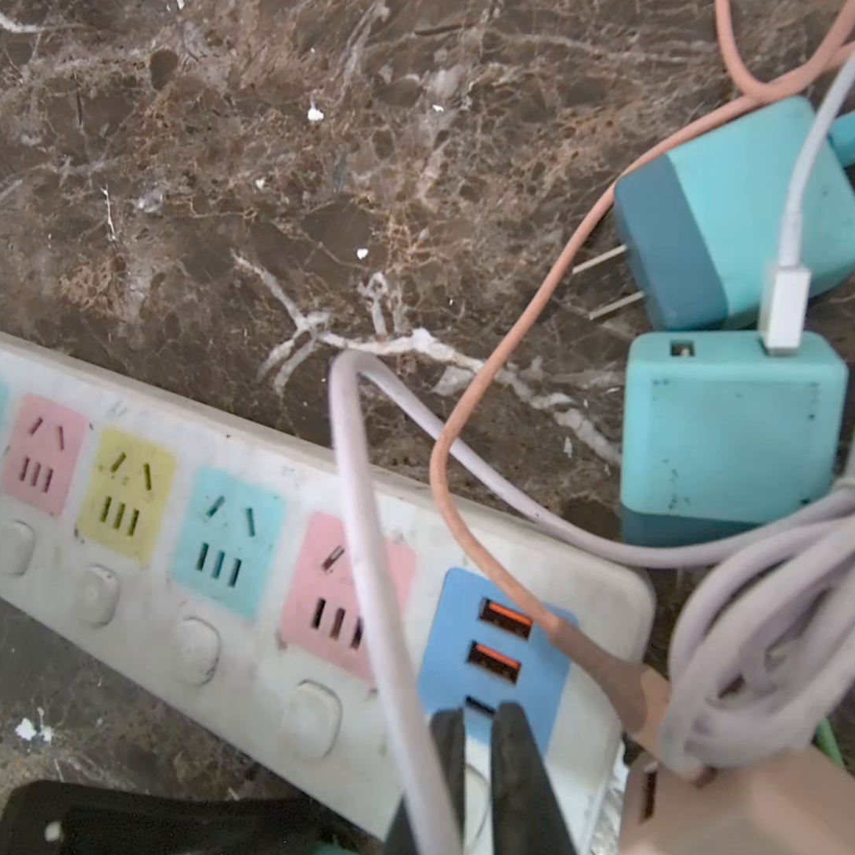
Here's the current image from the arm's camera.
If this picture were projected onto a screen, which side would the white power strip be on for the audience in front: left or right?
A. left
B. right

A

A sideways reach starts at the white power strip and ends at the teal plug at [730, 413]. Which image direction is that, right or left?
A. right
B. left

A

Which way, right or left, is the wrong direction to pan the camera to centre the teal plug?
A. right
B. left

B

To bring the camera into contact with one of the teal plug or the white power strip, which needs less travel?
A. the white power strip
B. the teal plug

B

